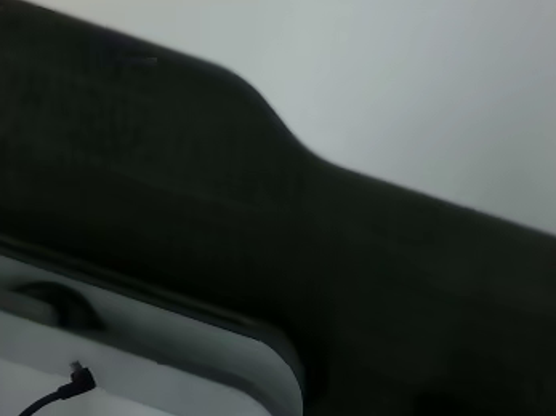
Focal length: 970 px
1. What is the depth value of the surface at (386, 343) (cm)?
About 111.6cm
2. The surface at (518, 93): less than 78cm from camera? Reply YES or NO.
YES
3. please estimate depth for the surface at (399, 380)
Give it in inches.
About 44.0in
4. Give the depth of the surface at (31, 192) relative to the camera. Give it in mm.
About 1139mm
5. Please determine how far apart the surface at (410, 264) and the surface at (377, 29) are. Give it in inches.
About 28.7in
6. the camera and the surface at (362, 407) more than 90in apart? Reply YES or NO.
NO
